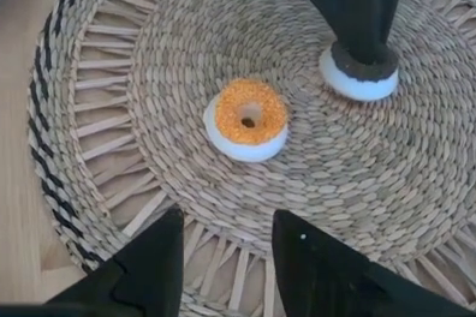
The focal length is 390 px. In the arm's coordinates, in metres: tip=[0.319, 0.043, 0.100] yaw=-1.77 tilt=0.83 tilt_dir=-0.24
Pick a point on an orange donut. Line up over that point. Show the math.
Orange donut: at (250, 111)
Where the gripper would land: (201, 297)
Gap right in the picture ~ 0.028 m
Gap up in the picture ~ 0.102 m
Picture right, in the arm's axes = (cos(yaw), sin(yaw)) = (cos(-1.77), sin(-1.77)) = (-0.198, -0.980)
Picture up, in the arm's axes = (-sin(yaw), cos(yaw)) = (0.980, -0.198)
Move = gap right * picture right + gap up * picture up = 0.028 * (-0.198, -0.980) + 0.102 * (0.980, -0.198) = (0.094, -0.048) m
Target = tip + move = (0.319, 0.043) + (0.094, -0.048) = (0.413, -0.005) m
Distance to move = sqrt(0.094**2 + (-0.048)**2) = 0.106 m
Lined up before the move (within 0.02 m)? 0.106 >= 0.02, so no
